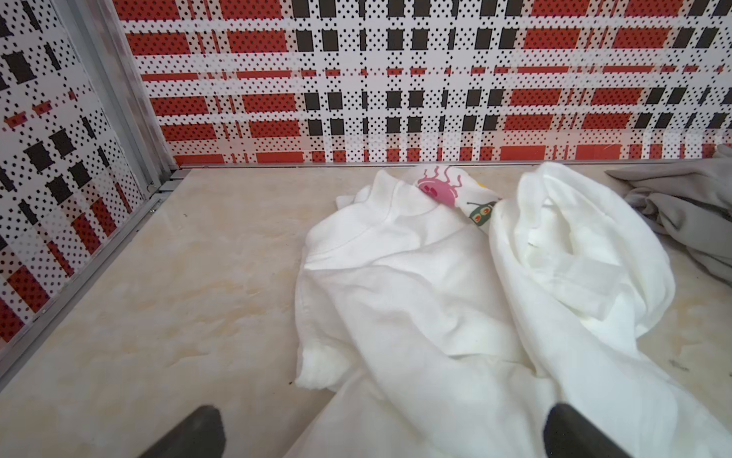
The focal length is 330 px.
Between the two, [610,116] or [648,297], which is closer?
[648,297]

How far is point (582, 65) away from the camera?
1.404 ft

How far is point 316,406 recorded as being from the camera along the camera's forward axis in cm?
20.9

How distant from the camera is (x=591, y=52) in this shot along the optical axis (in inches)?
16.50

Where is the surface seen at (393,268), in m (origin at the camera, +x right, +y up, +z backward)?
(0.019, -0.024, -0.216)

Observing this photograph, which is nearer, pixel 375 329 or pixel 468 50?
pixel 375 329

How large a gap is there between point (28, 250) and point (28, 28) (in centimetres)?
19.6

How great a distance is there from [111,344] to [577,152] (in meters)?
0.59

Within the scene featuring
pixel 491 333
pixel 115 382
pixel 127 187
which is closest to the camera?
pixel 491 333

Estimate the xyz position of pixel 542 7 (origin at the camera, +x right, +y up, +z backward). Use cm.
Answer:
(21.0, 24.5, -39.1)

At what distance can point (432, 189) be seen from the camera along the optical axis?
256 mm

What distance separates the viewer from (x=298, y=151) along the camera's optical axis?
497 millimetres

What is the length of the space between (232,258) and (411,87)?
0.992 feet

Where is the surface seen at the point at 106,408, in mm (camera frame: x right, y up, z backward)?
(-159, -103, -214)

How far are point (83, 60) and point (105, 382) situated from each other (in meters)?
0.34

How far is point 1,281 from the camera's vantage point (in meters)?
0.31

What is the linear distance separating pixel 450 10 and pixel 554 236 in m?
0.31

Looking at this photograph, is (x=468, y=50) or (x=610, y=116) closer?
(x=468, y=50)

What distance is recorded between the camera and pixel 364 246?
25.3cm

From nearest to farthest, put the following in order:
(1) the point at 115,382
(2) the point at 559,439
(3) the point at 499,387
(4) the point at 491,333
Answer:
1. (2) the point at 559,439
2. (3) the point at 499,387
3. (4) the point at 491,333
4. (1) the point at 115,382

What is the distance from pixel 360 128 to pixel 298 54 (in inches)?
4.58

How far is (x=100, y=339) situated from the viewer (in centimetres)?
25.4

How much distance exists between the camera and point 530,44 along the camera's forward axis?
414 millimetres
